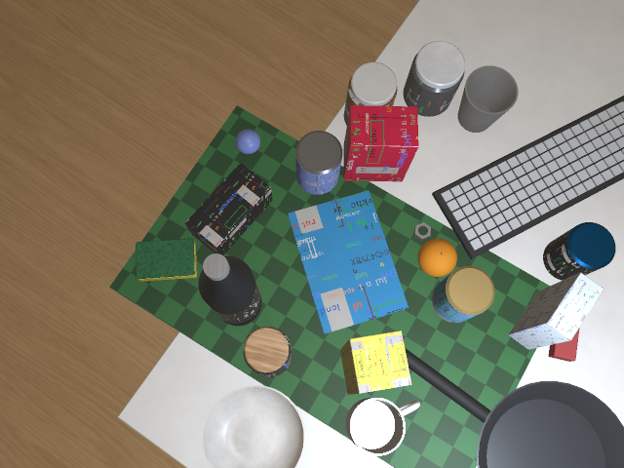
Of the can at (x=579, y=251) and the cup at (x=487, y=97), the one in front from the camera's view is the can.
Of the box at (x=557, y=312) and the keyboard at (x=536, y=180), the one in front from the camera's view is the box.
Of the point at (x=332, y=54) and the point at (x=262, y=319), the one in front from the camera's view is the point at (x=262, y=319).
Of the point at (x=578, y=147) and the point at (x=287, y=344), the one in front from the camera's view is the point at (x=287, y=344).
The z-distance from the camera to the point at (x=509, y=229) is 42 inches.
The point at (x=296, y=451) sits 38 inches from the camera.
